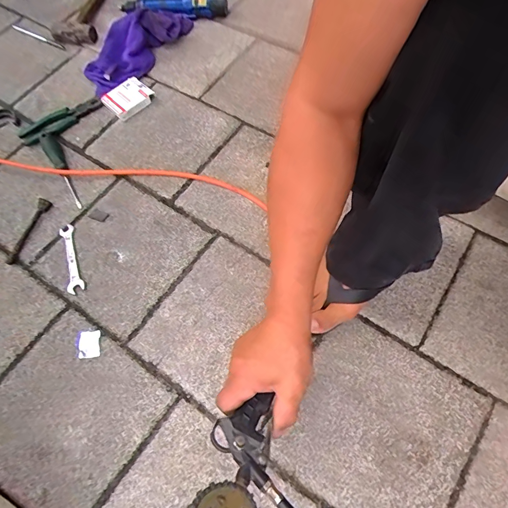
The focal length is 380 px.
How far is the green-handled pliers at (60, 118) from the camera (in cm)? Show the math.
Edges: (22, 140), (100, 101)
Actual size across the view ~ 19.5 cm
Size in the image = sqrt((100 - 22)**2 + (140 - 101)**2) = 87 px
Depth = focal length * actual size / size in the image = 380 * 19.5 / 87 = 85.2 cm
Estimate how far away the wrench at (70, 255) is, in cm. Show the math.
Edges: (66, 225), (75, 295)
Actual size across the view ~ 12.9 cm
Size in the image = sqrt((75 - 66)**2 + (295 - 225)**2) = 71 px
Depth = focal length * actual size / size in the image = 380 * 12.9 / 71 = 69.0 cm
